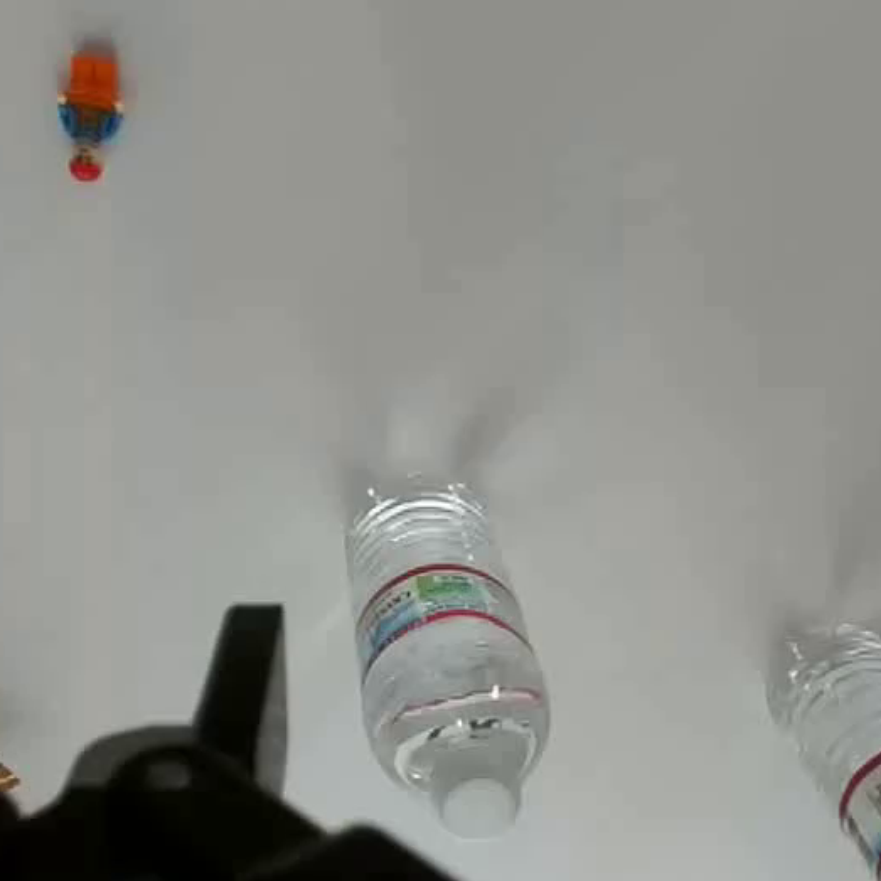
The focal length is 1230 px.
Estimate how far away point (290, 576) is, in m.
0.557
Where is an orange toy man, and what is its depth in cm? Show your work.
Location: (91, 110)
Edge pixels: (90, 44), (90, 181)
Size in pixels = 181 - 44 = 137 px
True size ~ 4.9 cm
Depth = focal length * true size / size in pixels = 1230 * 4.9 / 137 = 44.0 cm
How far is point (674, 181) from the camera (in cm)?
49.0
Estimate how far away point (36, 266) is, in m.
0.491
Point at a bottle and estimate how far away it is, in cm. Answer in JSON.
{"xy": [452, 683], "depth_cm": 40.4}
